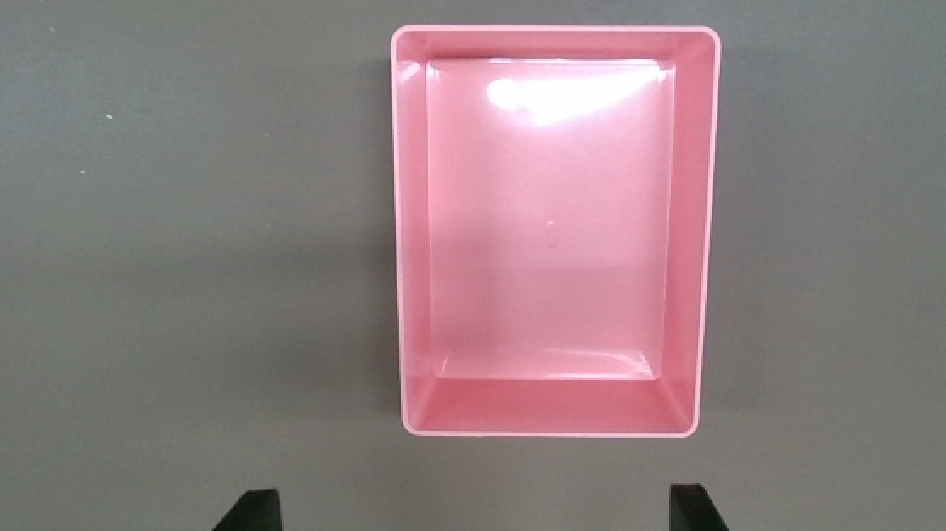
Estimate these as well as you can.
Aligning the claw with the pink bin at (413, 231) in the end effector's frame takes 7.5 cm left and 3.7 cm up.
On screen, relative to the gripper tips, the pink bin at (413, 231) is higher.
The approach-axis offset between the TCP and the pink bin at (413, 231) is 39.7 cm.
